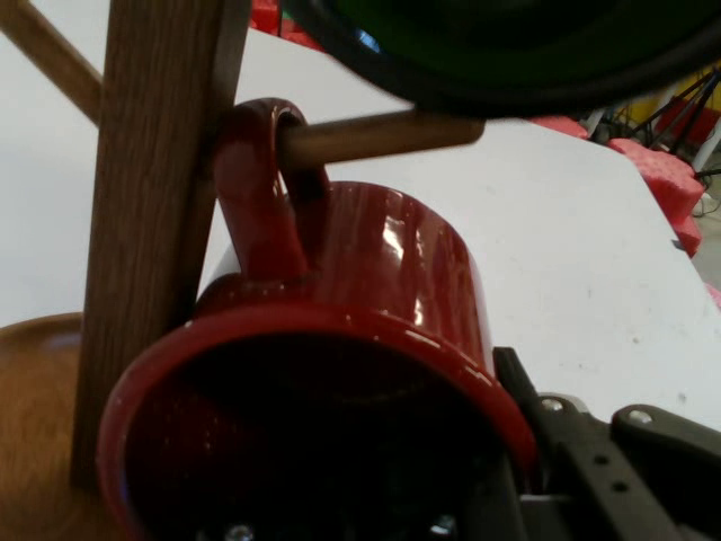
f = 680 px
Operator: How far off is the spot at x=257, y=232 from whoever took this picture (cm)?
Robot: 12.3 cm
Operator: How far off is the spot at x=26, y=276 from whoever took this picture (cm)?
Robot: 31.6 cm
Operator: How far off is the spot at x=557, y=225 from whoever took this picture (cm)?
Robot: 53.8 cm
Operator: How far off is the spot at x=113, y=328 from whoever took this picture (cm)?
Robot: 16.0 cm
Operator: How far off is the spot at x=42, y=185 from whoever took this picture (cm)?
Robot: 37.8 cm
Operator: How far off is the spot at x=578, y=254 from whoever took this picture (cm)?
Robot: 50.8 cm
